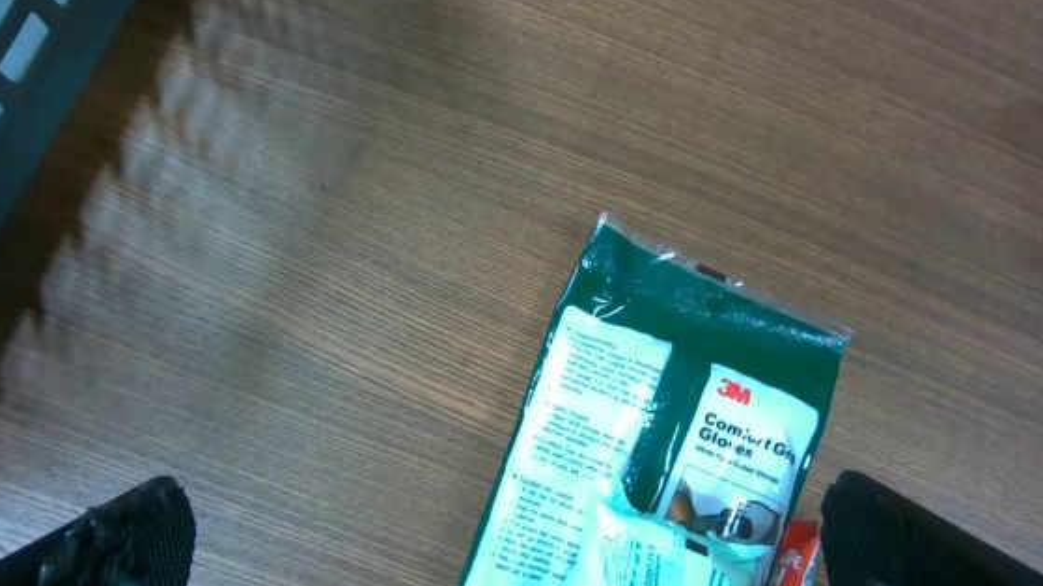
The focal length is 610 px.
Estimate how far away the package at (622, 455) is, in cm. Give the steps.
True size: about 12.7 cm
Endpoints: (520, 419), (790, 514)
Size in pixels = sqrt((790 - 520)^2 + (514 - 419)^2) = 286 px
Distance = focal length * true size / size in pixels = 610 * 12.7 / 286 = 27.1 cm
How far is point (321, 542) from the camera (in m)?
0.260
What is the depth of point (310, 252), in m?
0.281
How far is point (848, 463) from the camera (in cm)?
28.6
